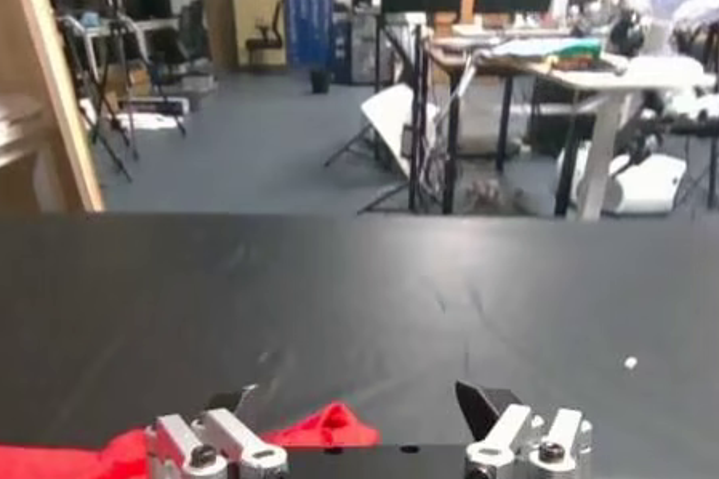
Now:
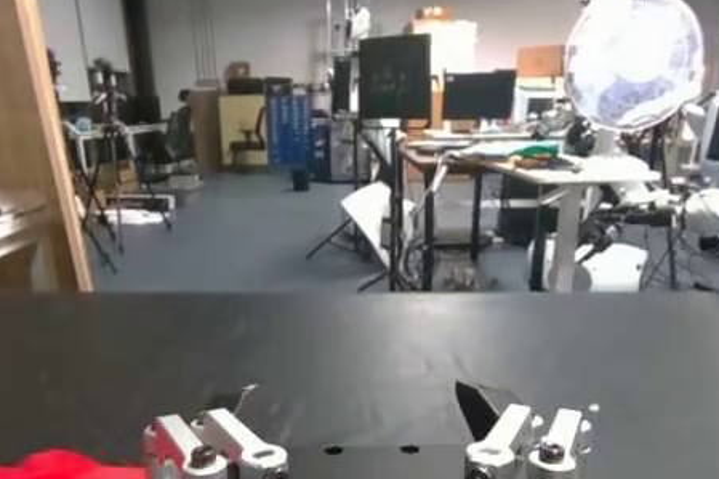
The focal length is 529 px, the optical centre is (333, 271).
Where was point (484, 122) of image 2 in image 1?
[519, 16]
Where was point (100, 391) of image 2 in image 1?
[79, 329]
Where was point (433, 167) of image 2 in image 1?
[460, 69]
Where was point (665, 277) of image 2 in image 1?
[703, 192]
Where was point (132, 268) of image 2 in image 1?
[145, 177]
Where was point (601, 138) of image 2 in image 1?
[651, 35]
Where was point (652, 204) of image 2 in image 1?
[703, 113]
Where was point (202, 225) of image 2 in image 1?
[217, 130]
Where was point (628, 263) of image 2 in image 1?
[665, 177]
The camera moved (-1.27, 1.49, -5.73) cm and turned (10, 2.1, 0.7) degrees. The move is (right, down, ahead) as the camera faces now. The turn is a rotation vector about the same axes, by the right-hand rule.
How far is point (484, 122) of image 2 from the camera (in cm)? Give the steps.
Same point in image 1: (519, 16)
Lens distortion: small
Corrected for the turn = (519, 16) rotated by (-10, -2.1, -0.7) degrees = (484, 122)
Disparity in x = 484 - 484 = 0 px, too small to triangulate
Estimated depth ≈ 389.6 cm
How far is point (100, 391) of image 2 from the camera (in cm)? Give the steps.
Same point in image 1: (79, 329)
Lens distortion: small
Corrected for the turn = (79, 329) rotated by (-10, -2.1, -0.7) degrees = (46, 431)
Disparity in x = 46 - 100 = -54 px
Pixels from centre = 46 - 333 = -287 px
Depth = (focal length · move right - pixels from centre · move ahead) / disparity = (529 · (-1.27) - (-287) · (-5.73)) / (-54) = (-671.83 - 1644.51) / (-54) = -2316.34 / (-54) = 42.9 cm
